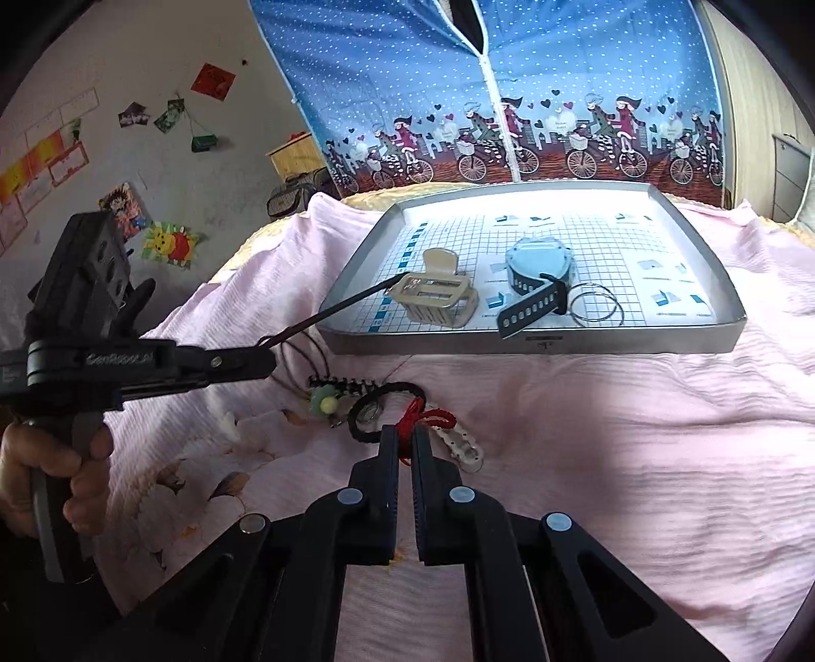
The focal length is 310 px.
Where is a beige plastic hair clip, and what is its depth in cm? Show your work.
Position in the image: (437, 295)
Endpoints: (416, 322), (458, 272)
Apparent size = √((458 - 416)² + (322 - 272)²) = 65 px
Physical size ≈ 5.2 cm
Depth = focal length · physical size / apparent size = 310 · 5.2 / 65 = 24.8 cm
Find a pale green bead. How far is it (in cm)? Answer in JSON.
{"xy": [326, 402], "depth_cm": 20.7}
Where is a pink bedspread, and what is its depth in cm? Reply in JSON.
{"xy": [611, 433], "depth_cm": 13.6}
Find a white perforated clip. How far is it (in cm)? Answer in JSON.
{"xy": [461, 446], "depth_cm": 16.3}
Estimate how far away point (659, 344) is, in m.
0.149
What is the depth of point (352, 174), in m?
1.099
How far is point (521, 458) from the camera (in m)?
0.148
